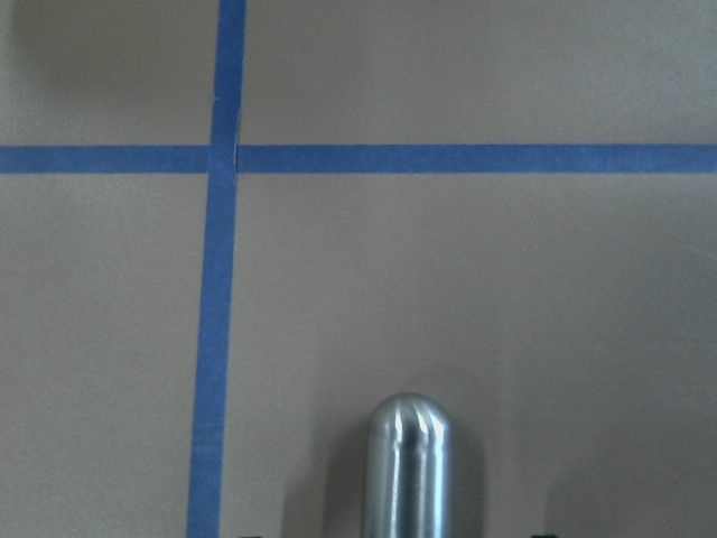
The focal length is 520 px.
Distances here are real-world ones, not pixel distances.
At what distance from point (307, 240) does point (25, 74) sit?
4.59 inches

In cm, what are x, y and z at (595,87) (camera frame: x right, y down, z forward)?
(7.7, -6.0, 17.0)

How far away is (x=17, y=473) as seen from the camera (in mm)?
160

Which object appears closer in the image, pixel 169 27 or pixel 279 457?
pixel 279 457

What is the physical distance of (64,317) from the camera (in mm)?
167

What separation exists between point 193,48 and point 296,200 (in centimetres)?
6.5

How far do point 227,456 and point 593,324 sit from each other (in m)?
0.12

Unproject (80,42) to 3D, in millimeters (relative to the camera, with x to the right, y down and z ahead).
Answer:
(-97, -80, 181)

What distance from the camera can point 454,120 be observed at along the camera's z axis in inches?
6.71

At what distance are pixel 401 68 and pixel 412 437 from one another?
0.385 ft

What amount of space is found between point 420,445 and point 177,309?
86 millimetres

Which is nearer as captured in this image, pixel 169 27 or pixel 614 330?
pixel 614 330

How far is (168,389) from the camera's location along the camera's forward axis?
0.16 meters

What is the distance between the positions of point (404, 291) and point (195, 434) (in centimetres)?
7.8

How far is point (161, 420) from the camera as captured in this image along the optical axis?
0.527ft

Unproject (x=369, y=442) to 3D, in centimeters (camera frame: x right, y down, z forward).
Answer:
(0.3, 4.9, 15.0)

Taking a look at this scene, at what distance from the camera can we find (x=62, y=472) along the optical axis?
160 millimetres

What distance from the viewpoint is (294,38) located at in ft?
0.58

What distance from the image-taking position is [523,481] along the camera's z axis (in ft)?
0.50

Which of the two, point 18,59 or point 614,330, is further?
point 18,59

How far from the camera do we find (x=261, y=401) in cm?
16.0
